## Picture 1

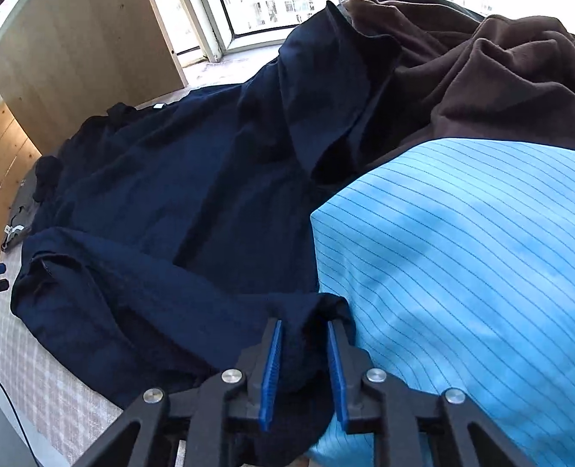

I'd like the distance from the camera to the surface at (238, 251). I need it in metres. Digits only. 0.210
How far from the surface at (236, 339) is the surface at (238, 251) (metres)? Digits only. 0.084
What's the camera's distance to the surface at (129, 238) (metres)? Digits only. 0.243
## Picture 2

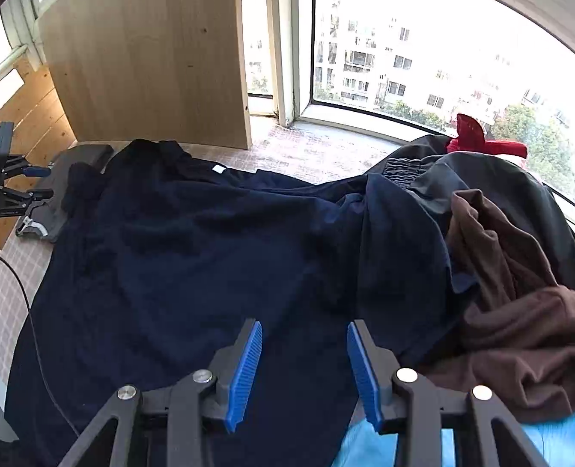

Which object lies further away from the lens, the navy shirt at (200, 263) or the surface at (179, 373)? navy shirt at (200, 263)
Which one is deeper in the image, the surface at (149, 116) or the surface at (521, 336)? surface at (149, 116)
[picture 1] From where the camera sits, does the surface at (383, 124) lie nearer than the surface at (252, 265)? yes
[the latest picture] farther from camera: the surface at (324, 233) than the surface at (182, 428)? yes
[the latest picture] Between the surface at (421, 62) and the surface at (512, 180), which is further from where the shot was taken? surface at (421, 62)
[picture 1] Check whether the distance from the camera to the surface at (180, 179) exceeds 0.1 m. yes
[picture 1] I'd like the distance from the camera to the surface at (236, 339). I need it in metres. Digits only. 0.141
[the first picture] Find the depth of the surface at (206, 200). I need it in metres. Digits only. 0.237
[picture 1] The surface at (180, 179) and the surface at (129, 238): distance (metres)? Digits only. 0.083
